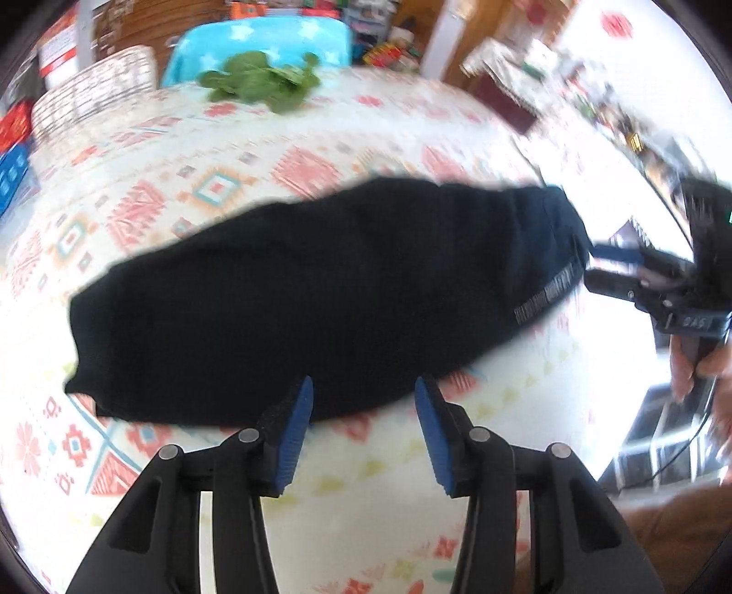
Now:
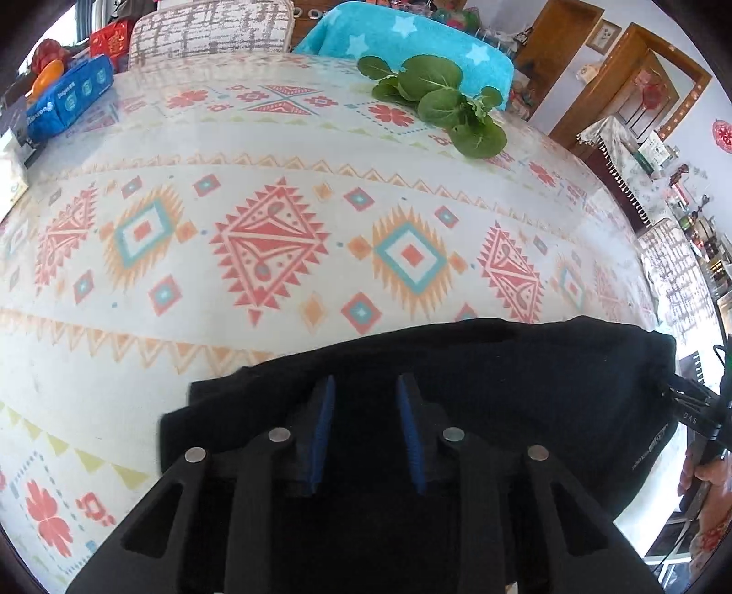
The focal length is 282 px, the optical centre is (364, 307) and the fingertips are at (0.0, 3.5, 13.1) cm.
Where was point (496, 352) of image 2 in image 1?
[258, 221]
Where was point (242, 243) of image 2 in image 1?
[121, 220]
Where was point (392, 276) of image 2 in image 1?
[202, 203]
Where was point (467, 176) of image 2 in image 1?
[275, 126]
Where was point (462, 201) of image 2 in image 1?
[263, 143]
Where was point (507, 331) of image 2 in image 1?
[282, 207]
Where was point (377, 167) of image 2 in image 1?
[201, 148]
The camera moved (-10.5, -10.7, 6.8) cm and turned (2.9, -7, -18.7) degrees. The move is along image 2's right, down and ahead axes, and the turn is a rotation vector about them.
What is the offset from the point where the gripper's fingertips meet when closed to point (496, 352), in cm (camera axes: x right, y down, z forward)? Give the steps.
Match in image 1: (258, 221)
Lens distortion: too large to triangulate
Depth: about 15.0 cm
Right of the camera: about 7.7 cm
Down from the camera: about 2.6 cm
Offset = (right, down, depth) - fingertips = (7.7, 2.6, 15.0) - (0.0, 3.5, 13.1) = (7.7, -0.9, 1.9) cm
Between the fingers? no
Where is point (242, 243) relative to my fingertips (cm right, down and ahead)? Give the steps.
Match in image 1: (121, 220)
Lens distortion: too large to triangulate
Depth: about 15.6 cm
Right of the camera: about -7.4 cm
Down from the camera: about -3.9 cm
Offset = (right, down, depth) - fingertips = (-7.4, -3.9, 15.6) - (0.0, 3.5, 13.1) = (-7.4, -7.4, 2.5) cm
Between the fingers? no
